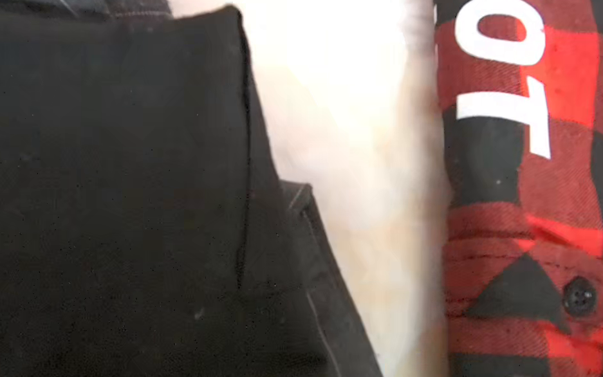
Which is the far one, the spot at pixel [33, 1] or the spot at pixel [563, 264]? -> spot at pixel [563, 264]
I want to know how far the spot at pixel [44, 47] is from the camera. (in millimetres) Digits only. -> 115
Along the viewing direction, how far away is the spot at pixel [267, 92] in millimetres? Digits only. -> 155
Estimate the distance between the camera and the spot at pixel [519, 101]. (in millimetres) Digits only. -> 161
Depth estimate for the spot at pixel [367, 255], please. (in millimetres) Digits only. -> 155
